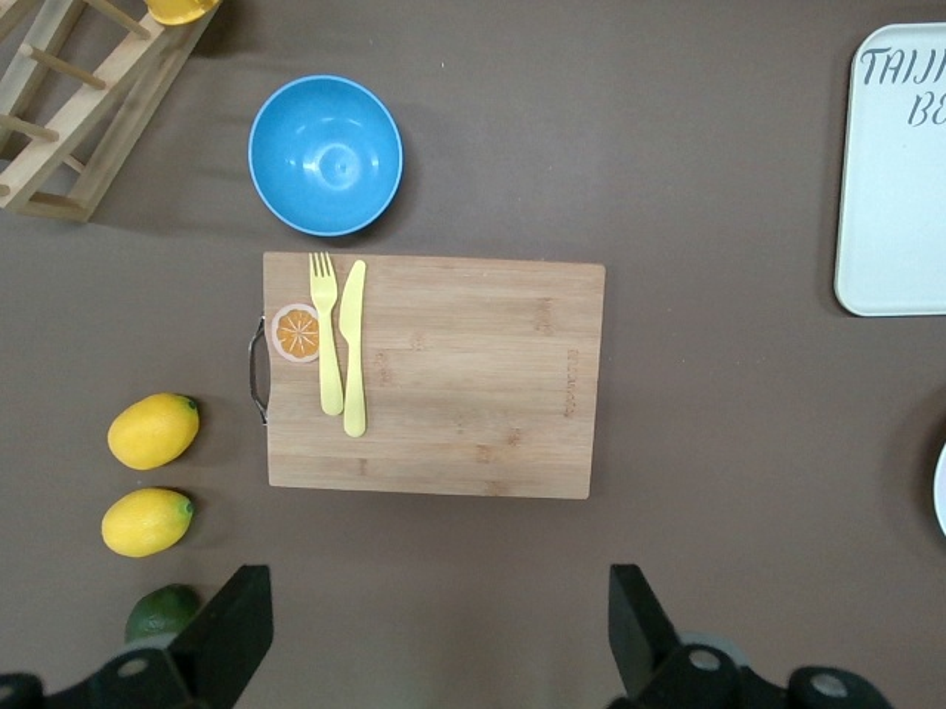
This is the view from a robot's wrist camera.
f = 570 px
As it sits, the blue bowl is two inches tall.
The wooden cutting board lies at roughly twenty-two inches from the camera.
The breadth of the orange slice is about two inches.
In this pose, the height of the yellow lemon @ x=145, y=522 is two inches.
